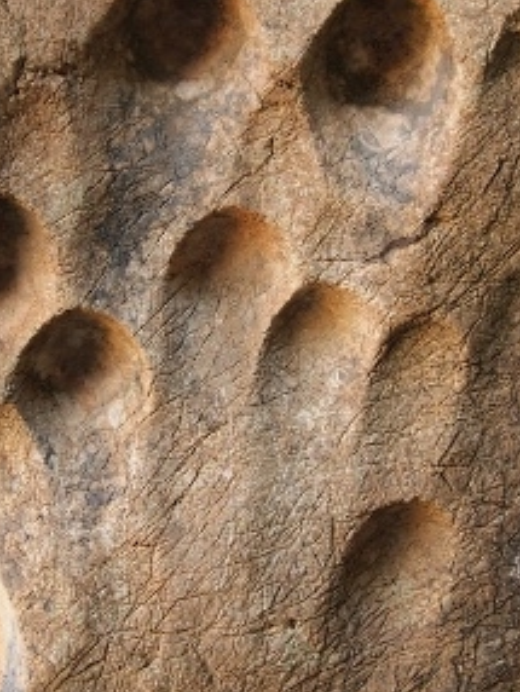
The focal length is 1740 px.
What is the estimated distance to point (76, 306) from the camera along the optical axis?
3.36ft

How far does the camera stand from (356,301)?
3.40 feet

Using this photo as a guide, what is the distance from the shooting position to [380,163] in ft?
3.35

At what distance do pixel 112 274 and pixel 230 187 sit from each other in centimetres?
9

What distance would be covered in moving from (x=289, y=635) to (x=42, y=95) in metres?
0.37

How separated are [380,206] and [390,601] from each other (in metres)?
0.26

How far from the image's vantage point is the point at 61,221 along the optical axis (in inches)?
39.8

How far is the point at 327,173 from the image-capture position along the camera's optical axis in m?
1.01

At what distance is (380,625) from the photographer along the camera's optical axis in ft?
3.66

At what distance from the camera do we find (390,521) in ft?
3.61

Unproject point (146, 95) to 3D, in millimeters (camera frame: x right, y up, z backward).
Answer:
(-67, 147, -1019)

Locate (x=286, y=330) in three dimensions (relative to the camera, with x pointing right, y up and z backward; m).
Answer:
(0.02, 0.01, -1.06)

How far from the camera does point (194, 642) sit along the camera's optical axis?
1088 mm

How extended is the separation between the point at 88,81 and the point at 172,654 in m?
0.36

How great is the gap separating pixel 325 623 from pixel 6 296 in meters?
0.29

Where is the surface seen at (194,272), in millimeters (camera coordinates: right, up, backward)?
(-39, 44, -1045)

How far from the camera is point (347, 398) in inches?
41.7

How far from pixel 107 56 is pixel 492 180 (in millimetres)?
234
